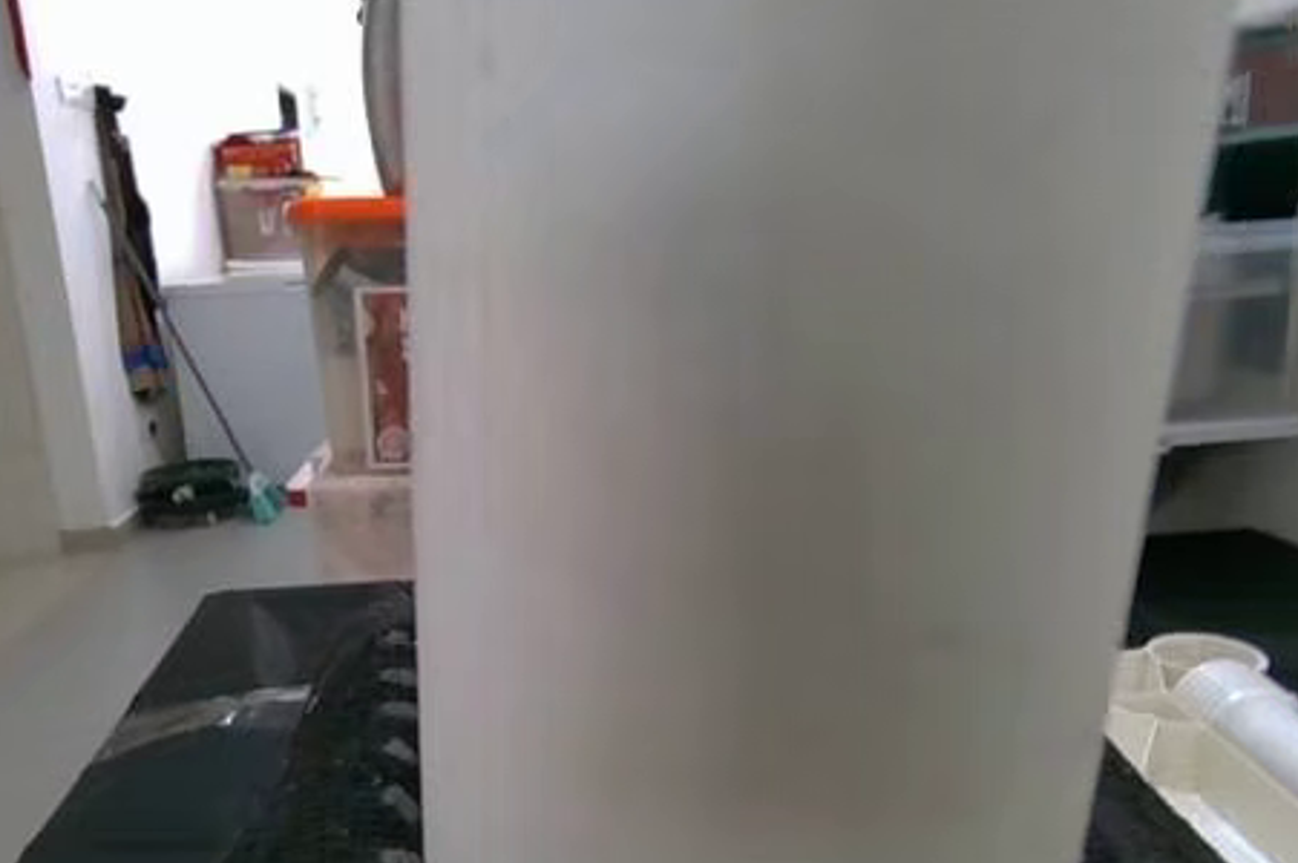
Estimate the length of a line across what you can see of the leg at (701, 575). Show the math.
Actual size: about 3.8 cm
Edge pixels: (418, 575), (1132, 575)
Size in pixels = 1132 - 418 = 714 px
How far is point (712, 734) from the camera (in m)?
0.057
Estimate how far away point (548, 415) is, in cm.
5.7
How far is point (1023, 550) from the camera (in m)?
0.058
